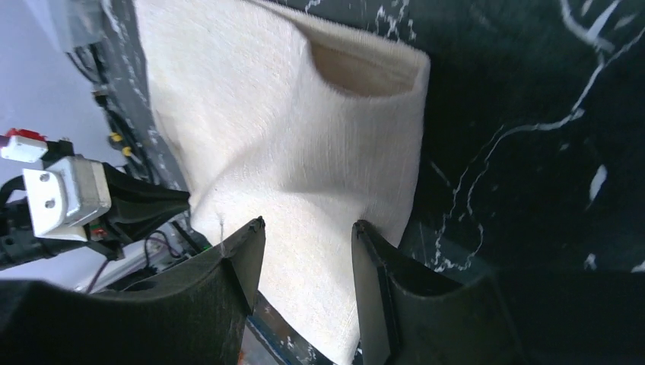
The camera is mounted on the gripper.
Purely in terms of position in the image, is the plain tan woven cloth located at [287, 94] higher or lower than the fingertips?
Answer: higher
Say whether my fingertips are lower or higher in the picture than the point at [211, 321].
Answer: higher
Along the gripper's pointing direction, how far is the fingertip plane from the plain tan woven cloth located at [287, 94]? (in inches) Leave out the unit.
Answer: 2.1
